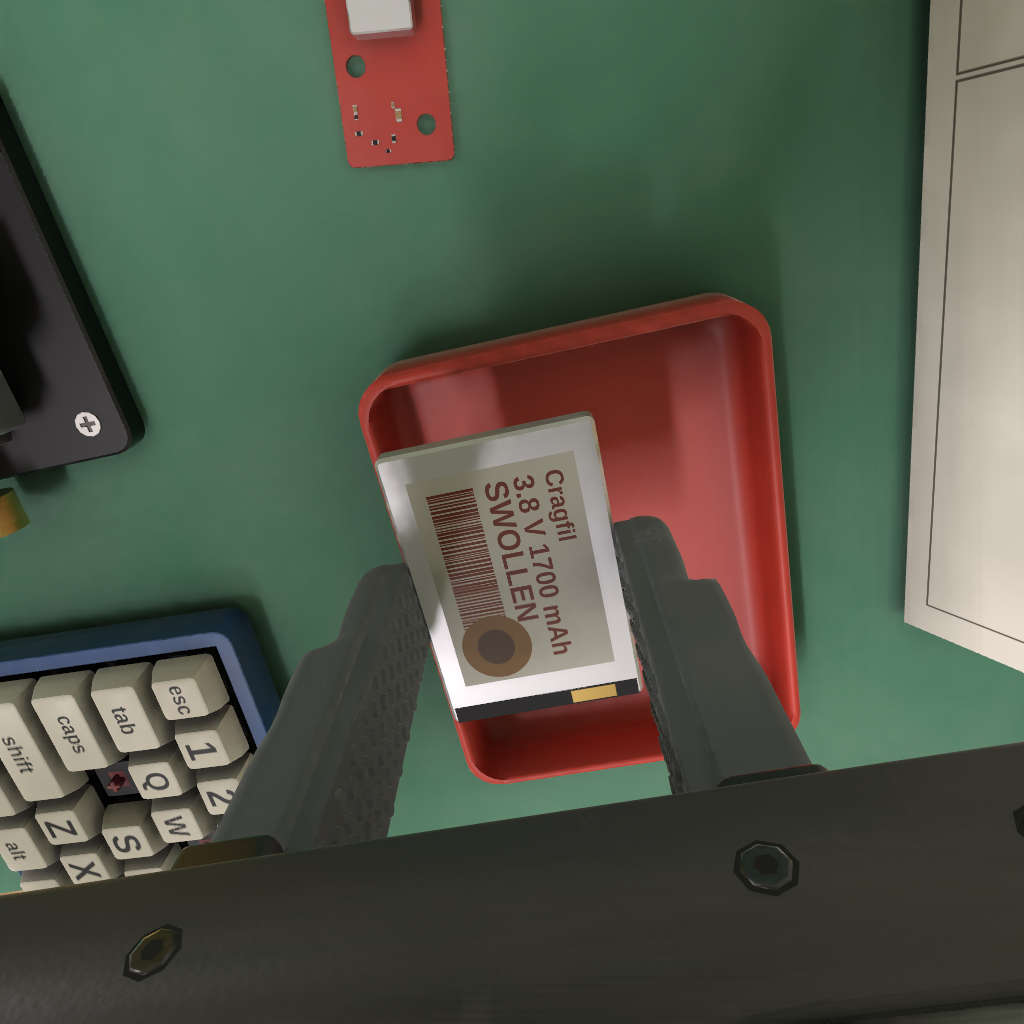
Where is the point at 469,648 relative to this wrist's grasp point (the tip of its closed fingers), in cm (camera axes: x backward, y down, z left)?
(-0.4, 1.5, 1.1)

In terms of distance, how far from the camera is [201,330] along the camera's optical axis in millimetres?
191

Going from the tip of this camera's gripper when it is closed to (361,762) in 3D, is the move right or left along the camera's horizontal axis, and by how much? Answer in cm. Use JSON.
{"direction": "left", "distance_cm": 2.3}

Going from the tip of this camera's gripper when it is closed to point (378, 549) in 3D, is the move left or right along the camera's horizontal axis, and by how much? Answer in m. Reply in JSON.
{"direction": "left", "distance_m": 0.042}

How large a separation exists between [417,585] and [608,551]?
0.134 feet

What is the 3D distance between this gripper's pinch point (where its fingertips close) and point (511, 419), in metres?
0.058

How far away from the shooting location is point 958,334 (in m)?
0.171

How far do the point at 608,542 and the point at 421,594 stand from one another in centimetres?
4.1

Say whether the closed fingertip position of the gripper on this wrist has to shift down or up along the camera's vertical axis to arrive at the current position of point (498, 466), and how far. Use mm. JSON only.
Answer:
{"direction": "up", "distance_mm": 24}

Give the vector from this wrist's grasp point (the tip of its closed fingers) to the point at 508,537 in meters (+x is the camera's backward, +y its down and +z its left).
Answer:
(0.007, -0.010, 0.002)

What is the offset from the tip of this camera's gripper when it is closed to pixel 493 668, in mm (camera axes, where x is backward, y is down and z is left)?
(-6, 20, 5)

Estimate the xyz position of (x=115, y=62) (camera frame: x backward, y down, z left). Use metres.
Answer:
(-0.167, -0.106, 0.093)

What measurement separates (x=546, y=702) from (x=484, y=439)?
6.4cm

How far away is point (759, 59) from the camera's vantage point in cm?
16.3

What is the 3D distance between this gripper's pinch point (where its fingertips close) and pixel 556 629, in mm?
13

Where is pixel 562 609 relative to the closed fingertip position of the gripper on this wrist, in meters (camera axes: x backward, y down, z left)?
(0.001, 0.006, -0.009)

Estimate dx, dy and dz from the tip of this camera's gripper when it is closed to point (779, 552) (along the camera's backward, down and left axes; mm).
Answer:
(-33, -4, -69)

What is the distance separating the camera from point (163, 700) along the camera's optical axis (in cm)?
20.8

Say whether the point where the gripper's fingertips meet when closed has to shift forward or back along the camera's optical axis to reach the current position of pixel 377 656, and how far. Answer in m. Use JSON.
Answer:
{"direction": "back", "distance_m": 0.032}

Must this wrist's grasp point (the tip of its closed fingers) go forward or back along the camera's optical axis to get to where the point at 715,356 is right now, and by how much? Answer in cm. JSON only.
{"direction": "forward", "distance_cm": 3.4}
